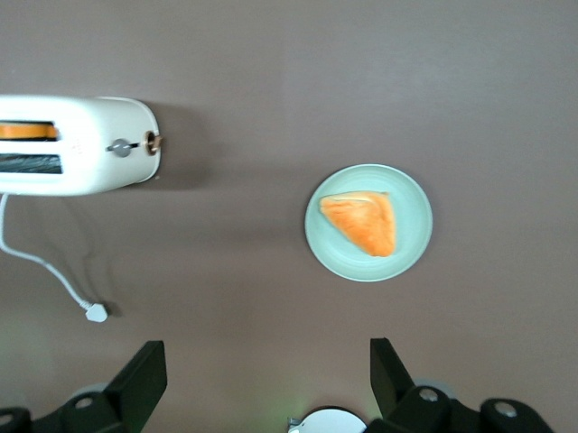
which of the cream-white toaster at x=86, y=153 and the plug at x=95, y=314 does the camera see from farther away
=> The farther one is the plug.
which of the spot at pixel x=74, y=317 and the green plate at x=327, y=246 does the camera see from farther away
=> The farther one is the spot at pixel x=74, y=317.
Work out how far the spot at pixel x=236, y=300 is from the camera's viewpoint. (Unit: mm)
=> Roughly 655 mm from the viewpoint.
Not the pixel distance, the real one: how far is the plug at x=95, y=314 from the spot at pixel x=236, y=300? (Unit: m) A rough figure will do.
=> Roughly 0.28 m.
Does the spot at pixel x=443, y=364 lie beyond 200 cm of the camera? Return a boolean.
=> False
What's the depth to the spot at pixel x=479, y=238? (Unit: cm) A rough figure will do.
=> About 57 cm from the camera.
